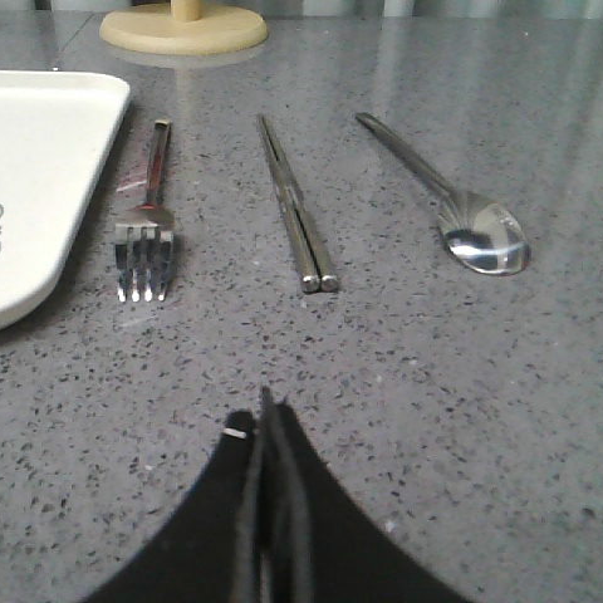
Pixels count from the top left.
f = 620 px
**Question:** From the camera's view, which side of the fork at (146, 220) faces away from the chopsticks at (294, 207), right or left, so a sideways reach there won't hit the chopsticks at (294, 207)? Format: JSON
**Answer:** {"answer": "left"}

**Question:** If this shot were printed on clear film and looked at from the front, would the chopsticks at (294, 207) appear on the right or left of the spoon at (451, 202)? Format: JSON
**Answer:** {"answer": "left"}

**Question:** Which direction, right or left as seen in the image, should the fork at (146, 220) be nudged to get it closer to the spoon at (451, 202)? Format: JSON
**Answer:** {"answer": "right"}

